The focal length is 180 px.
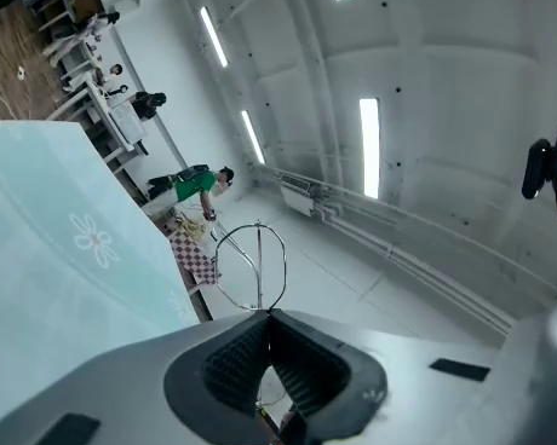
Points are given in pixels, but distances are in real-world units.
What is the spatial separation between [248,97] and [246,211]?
2.819 meters

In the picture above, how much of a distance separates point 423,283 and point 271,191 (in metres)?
4.208

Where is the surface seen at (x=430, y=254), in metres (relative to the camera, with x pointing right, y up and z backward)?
(2.478, -0.516, -2.519)

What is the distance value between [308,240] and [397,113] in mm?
2650

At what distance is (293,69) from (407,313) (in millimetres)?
4180

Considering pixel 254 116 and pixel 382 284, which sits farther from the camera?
pixel 254 116

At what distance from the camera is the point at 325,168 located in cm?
335.4

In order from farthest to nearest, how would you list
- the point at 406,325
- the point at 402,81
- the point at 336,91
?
the point at 336,91
the point at 406,325
the point at 402,81

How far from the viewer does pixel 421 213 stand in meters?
2.678

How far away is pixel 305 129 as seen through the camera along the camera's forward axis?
133.03 inches

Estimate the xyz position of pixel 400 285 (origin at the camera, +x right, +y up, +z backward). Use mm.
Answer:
(1888, -974, -2493)

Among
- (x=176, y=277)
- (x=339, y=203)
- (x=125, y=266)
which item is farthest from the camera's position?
(x=339, y=203)

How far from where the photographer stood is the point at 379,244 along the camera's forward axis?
105.68 inches

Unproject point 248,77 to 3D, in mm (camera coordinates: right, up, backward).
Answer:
(-578, 3059, -3229)

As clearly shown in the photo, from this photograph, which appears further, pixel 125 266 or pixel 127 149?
pixel 127 149

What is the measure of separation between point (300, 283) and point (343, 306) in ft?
2.536

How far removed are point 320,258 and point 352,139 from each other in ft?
7.056

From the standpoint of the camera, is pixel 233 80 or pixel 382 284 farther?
pixel 233 80

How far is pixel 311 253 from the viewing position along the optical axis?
337.8cm

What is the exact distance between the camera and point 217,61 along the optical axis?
3.301 metres

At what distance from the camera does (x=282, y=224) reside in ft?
13.634

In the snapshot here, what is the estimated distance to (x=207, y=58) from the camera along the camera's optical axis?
3302 millimetres

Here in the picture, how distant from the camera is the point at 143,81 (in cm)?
277.7
